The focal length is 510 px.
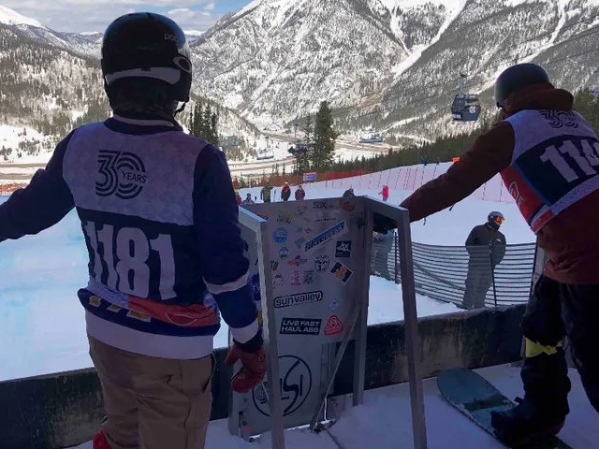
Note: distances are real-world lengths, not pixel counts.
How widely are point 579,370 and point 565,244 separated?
0.56 meters

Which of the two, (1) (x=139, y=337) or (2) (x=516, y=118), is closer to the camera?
(1) (x=139, y=337)

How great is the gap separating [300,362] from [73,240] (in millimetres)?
15470

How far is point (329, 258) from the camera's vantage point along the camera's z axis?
2.59m

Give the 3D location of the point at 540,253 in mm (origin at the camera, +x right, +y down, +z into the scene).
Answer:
(1416, 175, 3145)

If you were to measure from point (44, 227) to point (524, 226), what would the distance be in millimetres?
18444

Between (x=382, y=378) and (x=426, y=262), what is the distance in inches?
213

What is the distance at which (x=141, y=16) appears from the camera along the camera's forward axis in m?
1.47

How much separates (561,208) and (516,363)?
1858 millimetres

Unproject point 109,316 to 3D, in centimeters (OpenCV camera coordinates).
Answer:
(-57, 28, 148)

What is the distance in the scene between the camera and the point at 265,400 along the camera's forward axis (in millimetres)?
2629

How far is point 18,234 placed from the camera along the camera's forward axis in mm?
1678

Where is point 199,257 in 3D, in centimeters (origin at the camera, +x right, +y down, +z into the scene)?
(-29, 9, 144)

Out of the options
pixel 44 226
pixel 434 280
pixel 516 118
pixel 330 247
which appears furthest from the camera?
pixel 434 280

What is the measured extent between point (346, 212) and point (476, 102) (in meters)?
33.9

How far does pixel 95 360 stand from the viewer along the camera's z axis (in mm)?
1555

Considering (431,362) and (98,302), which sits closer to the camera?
(98,302)

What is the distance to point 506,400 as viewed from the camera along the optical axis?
3.06 metres

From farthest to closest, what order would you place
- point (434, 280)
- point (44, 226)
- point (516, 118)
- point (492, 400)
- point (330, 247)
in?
point (434, 280) → point (492, 400) → point (330, 247) → point (516, 118) → point (44, 226)

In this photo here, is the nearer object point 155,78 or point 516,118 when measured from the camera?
point 155,78

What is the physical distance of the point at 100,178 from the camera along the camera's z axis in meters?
1.42

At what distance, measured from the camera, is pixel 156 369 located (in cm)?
143

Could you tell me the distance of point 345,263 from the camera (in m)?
2.63
